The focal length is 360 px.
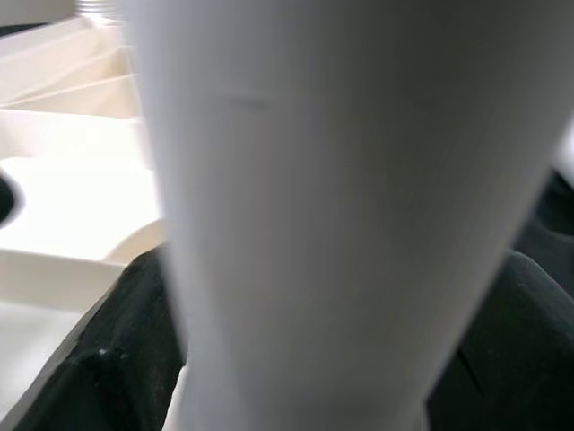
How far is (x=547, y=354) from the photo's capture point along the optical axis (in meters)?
0.058

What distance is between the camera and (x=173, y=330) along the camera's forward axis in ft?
0.226

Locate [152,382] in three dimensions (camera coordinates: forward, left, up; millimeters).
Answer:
(64, 24, -30)

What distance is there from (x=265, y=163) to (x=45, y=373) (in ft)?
0.156

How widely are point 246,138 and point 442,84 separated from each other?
2.6cm

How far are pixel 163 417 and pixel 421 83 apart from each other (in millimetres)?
71

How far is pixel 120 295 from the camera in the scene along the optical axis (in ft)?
0.213

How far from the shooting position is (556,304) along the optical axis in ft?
0.199

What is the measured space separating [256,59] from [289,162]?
1.4cm

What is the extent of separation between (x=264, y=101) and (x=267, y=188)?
12mm

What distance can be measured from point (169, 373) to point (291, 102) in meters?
0.055

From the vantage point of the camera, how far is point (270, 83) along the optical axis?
46mm

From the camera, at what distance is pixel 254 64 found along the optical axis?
4.6cm

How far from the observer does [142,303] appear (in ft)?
0.209

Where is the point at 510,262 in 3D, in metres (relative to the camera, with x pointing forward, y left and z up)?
(0.068, -0.042, -0.010)

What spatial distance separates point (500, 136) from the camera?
6.7cm

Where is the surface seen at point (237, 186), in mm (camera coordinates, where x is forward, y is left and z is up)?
(54, 7, 4)

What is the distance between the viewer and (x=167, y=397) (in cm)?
6.9
